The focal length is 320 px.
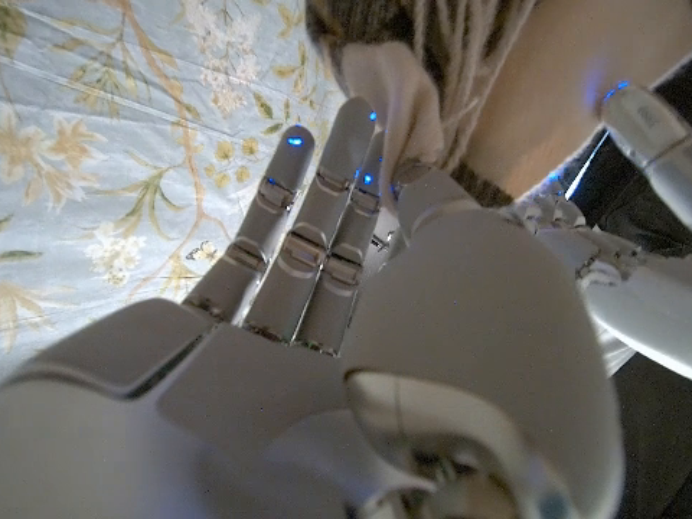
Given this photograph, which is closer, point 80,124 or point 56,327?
point 80,124

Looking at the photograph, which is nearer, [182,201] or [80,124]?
[80,124]

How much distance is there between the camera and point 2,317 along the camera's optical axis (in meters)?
0.384

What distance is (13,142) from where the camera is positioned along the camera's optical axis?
0.322 metres

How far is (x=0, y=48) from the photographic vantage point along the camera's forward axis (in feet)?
0.948

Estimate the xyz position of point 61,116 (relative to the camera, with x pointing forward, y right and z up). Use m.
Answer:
(0.341, -0.305, 0.141)

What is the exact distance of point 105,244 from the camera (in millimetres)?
437

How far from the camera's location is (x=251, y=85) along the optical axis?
0.494 meters

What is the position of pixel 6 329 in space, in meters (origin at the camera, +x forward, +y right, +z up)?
(0.392, -0.429, -0.082)

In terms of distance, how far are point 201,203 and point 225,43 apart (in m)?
0.216

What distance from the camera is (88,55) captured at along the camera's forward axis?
1.103 ft

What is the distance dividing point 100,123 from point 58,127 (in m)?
0.040

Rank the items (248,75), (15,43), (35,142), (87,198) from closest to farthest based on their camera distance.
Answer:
1. (15,43)
2. (35,142)
3. (87,198)
4. (248,75)

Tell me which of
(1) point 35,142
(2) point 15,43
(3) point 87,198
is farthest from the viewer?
(3) point 87,198

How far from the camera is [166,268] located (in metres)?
0.528

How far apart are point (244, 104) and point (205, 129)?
72mm

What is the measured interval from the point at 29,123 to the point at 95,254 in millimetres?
165

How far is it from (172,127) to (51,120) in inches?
5.01

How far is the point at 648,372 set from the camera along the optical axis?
3.877 feet

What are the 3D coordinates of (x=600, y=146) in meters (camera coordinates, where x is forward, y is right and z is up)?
(1.338, 1.029, 0.421)

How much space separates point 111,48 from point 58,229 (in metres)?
0.207

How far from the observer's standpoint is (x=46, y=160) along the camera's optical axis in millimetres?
349
